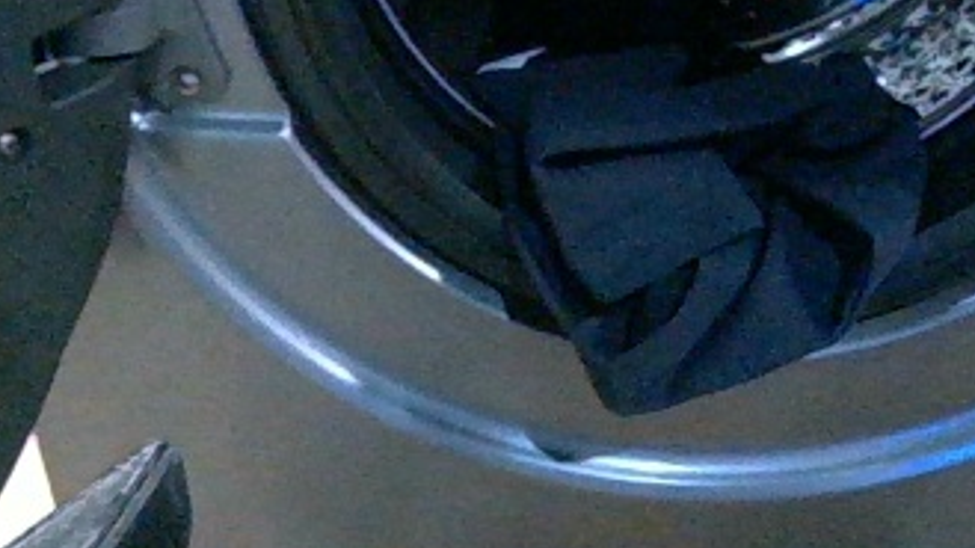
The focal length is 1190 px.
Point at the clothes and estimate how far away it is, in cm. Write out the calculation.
Pixel: (703, 235)
Edge pixels: (515, 243), (923, 188)
Size in the image = √((923 - 515)² + (243 - 188)²) = 412 px
Physical size ≈ 17.0 cm
Depth = focal length × physical size / size in the image = 1190 × 17.0 / 412 = 49.1 cm
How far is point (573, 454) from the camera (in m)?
0.538
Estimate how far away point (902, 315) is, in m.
0.502
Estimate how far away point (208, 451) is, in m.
0.542
